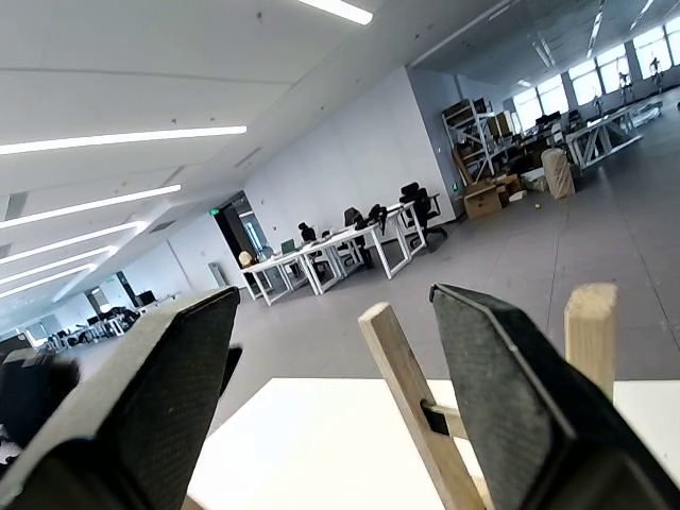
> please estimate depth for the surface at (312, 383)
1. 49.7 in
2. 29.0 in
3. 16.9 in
2.
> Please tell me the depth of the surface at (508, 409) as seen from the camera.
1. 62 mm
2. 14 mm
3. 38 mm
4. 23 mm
1.
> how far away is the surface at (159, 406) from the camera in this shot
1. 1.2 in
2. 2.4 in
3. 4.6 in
2.
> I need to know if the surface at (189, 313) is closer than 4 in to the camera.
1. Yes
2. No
1.
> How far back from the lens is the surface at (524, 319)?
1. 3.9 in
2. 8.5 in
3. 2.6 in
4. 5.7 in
3.
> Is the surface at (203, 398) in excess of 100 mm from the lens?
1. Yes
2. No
2.
